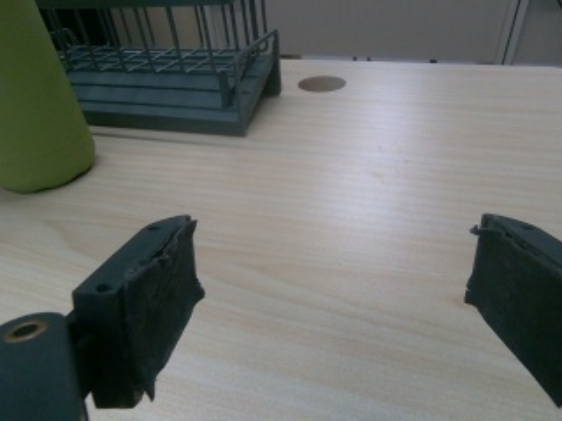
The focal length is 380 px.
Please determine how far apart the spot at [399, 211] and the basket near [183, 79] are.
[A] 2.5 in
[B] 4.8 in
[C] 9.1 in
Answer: [C] 9.1 in
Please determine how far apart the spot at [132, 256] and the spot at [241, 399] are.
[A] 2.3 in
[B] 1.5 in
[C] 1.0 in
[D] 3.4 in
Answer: [D] 3.4 in
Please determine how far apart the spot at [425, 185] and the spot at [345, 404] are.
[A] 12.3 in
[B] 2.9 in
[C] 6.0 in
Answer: [C] 6.0 in
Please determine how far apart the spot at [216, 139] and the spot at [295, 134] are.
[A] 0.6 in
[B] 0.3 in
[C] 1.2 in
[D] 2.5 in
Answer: [D] 2.5 in
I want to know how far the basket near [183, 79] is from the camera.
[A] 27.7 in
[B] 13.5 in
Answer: [B] 13.5 in
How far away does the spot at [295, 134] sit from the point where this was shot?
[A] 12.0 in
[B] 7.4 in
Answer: [A] 12.0 in
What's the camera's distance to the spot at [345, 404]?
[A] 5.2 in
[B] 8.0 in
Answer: [A] 5.2 in
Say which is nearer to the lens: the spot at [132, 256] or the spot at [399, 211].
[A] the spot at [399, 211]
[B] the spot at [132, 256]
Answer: [B] the spot at [132, 256]
